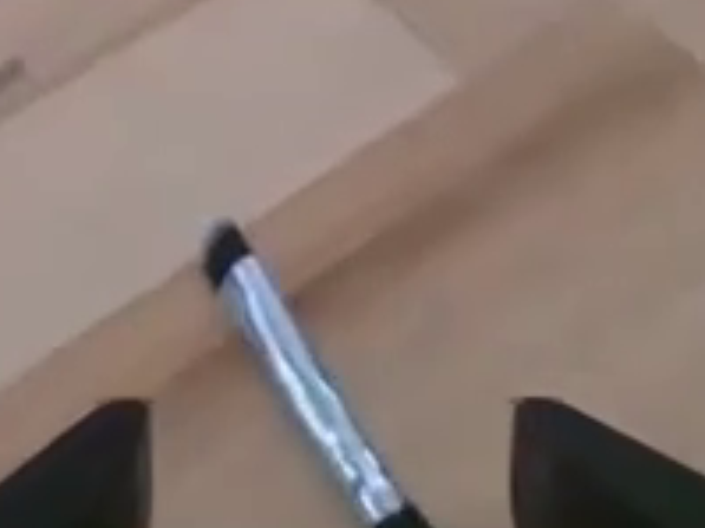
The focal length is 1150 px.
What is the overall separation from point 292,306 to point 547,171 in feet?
0.13

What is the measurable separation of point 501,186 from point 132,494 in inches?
3.26

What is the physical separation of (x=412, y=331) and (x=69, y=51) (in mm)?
77

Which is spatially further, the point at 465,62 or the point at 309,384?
the point at 465,62

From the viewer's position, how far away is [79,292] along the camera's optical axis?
0.16 metres

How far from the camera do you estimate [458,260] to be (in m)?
0.15

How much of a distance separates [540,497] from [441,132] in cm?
7.7

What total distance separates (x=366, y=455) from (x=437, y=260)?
2.9 cm

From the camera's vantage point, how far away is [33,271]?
0.16 meters

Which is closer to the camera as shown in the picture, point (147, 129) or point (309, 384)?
point (309, 384)

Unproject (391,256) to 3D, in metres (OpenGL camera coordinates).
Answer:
(0.005, 0.001, -0.156)

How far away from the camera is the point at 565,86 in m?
0.17

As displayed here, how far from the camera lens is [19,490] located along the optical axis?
8.3 cm

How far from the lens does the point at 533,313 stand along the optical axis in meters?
0.15

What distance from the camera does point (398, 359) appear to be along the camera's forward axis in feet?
0.49

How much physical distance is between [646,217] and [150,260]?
0.220 feet

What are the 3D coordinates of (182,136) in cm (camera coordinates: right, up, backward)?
(-2.6, 1.9, -17.1)

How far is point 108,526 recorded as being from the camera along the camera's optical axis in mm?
83

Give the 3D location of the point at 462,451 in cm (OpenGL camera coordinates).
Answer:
(1.3, -2.3, -14.1)

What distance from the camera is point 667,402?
0.463 feet
